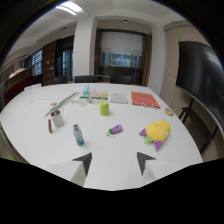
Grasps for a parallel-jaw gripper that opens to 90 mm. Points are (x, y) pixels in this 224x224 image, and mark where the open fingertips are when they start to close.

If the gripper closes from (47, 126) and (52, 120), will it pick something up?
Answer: Yes

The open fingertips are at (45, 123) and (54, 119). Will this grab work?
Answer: No

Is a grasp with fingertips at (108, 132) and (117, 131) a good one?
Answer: No

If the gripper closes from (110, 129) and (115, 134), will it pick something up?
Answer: Yes

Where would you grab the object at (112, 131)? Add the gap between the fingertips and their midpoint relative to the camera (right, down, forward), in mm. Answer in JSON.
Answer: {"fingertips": [[111, 127], [116, 136]], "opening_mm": 75, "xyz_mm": [11, 109, 493]}

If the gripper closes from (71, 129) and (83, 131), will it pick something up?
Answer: Yes

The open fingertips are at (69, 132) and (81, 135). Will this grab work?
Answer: No

